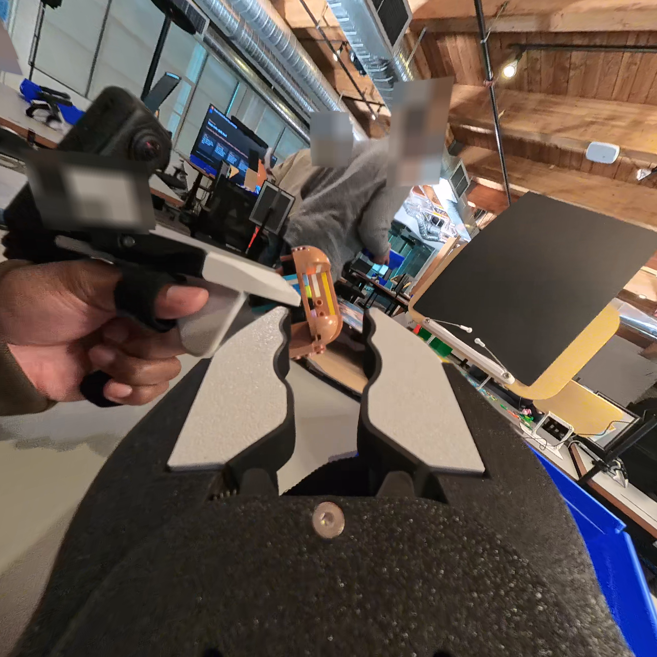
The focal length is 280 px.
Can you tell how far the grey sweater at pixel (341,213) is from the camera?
approx. 1.26 metres
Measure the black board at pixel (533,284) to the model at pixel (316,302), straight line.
approx. 0.61 metres
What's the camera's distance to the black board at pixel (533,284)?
approx. 0.58 metres
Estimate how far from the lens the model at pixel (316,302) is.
approx. 0.17 metres
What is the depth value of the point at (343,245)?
approx. 1.33 metres
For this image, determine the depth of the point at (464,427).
approx. 0.07 metres
